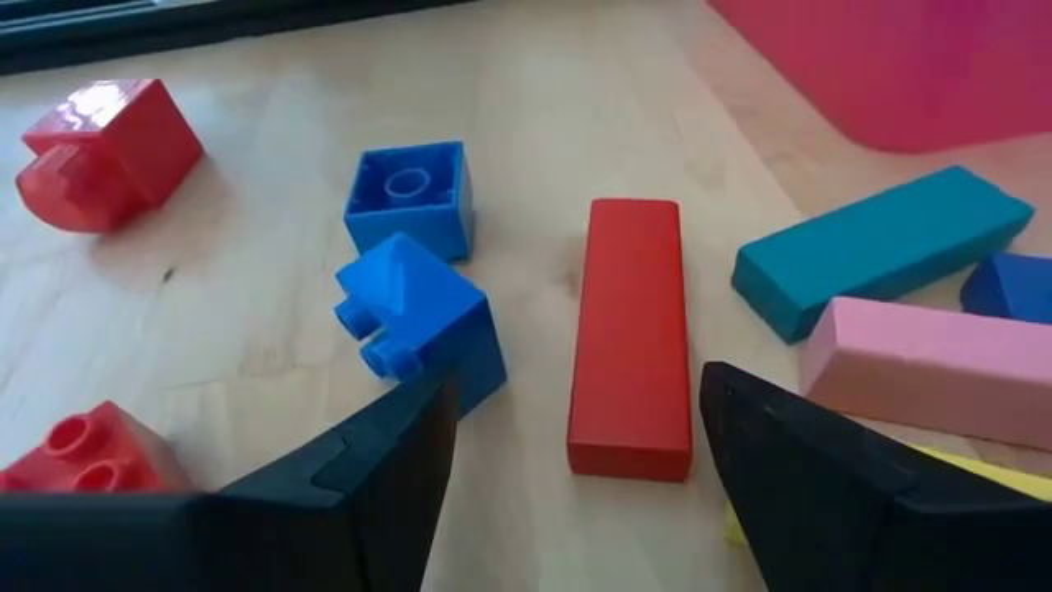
Question: In the real world, how wide is the red bar? Answer in millimeters.
Answer: 24 millimeters

